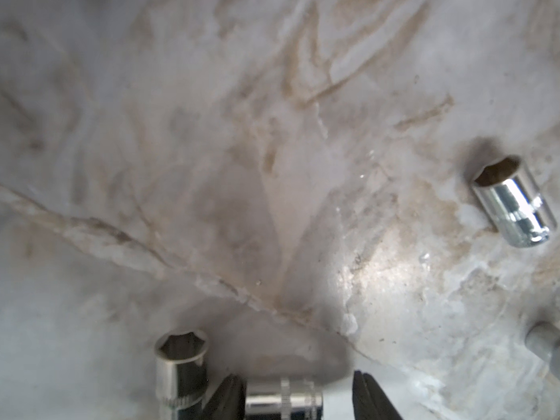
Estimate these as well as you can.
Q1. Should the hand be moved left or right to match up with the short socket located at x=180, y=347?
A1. left

